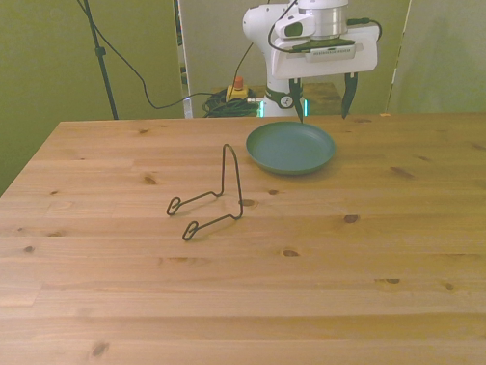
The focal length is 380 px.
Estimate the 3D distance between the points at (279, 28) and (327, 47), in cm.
9.7
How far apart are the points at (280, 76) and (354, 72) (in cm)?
14.1
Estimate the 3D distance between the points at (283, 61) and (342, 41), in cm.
11.0
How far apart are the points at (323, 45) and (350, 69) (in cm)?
7.5
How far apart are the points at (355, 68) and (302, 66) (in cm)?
9.9
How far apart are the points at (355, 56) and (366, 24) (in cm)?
5.8
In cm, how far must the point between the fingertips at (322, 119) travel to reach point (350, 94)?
7.4
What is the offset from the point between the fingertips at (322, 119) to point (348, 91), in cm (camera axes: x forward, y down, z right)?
-3.9, -5.2, 4.1
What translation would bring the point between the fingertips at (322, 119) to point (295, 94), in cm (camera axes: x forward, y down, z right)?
-3.6, -4.6, -6.2
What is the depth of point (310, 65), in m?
0.705
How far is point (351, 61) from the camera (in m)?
0.701
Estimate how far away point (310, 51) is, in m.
0.696
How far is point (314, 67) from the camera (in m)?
0.706
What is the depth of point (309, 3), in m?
0.645
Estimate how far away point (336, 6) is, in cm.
63.4
